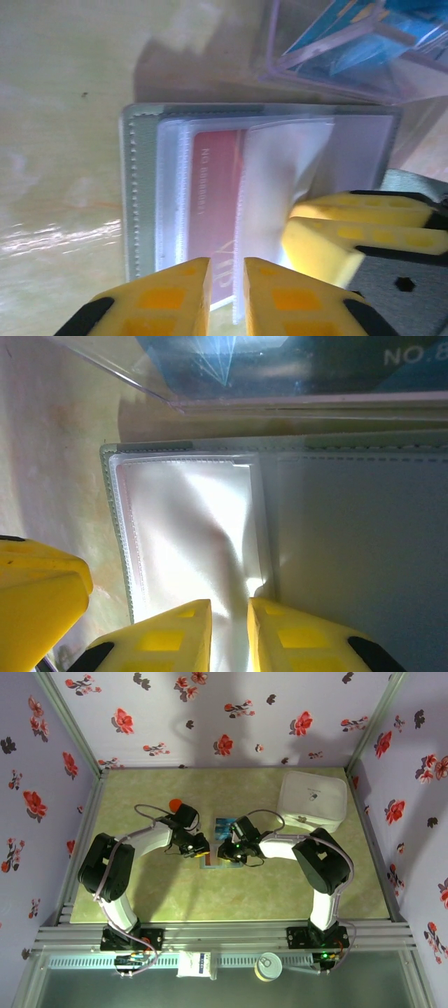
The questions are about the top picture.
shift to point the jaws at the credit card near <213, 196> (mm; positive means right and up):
[-6, 9]
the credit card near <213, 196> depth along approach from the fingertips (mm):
22
